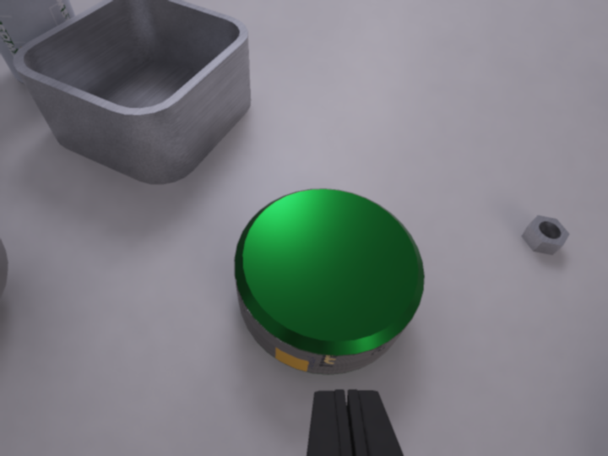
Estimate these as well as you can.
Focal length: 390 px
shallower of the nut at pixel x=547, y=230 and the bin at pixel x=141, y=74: the nut
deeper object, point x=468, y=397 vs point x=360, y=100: point x=360, y=100
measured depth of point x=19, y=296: 18.8 centimetres
